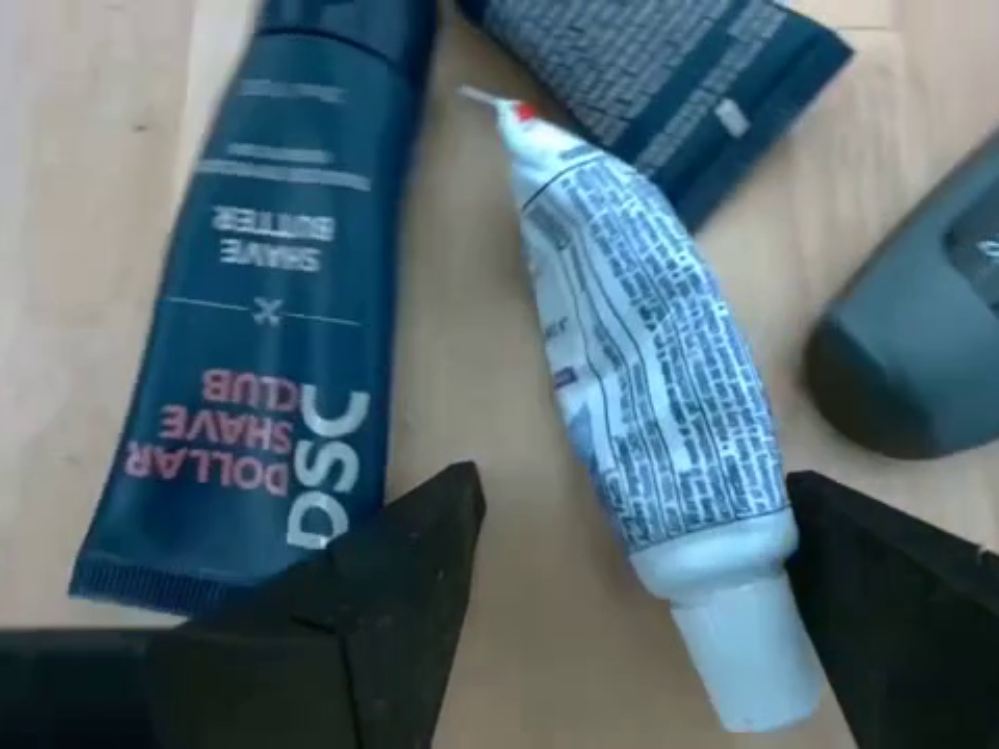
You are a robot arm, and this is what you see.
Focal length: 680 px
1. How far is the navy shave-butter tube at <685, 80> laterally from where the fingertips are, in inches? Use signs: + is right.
+0.4
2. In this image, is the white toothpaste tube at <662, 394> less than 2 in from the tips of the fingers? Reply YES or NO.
YES
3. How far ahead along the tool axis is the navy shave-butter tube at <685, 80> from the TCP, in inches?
0.9
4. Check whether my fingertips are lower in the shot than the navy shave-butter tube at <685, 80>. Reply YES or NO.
YES
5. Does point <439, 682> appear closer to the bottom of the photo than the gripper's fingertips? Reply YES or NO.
YES
